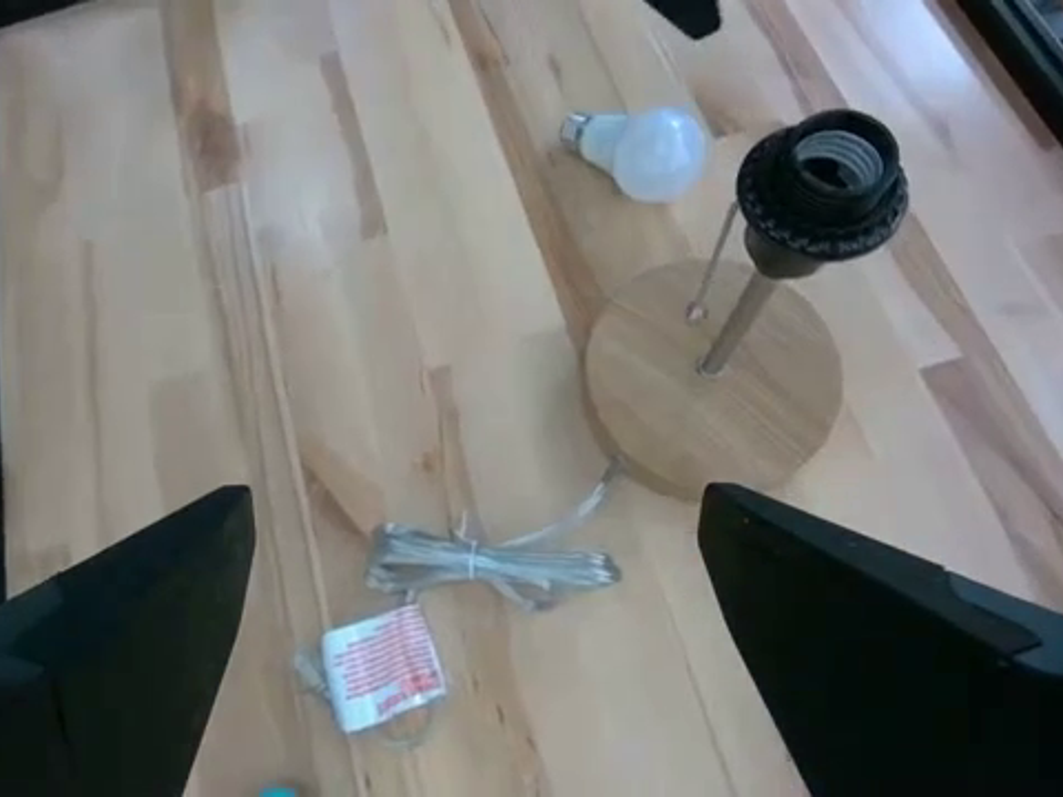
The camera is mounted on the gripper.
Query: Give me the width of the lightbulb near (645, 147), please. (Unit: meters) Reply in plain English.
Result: Measured across, the lightbulb near (645, 147) comes to 0.050 m.
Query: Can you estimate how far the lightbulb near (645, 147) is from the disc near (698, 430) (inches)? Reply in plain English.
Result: The distance from the disc near (698, 430) to the lightbulb near (645, 147) is 7.2 in.
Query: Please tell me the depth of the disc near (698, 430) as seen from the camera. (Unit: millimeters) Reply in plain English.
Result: The disc near (698, 430) lies at roughly 397 mm from the camera.
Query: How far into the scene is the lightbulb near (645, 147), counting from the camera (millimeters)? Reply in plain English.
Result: The range from the camera to the lightbulb near (645, 147) is 453 mm.
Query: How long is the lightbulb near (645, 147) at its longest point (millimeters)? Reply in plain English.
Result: Measured along its longest side, the lightbulb near (645, 147) is about 79 mm.
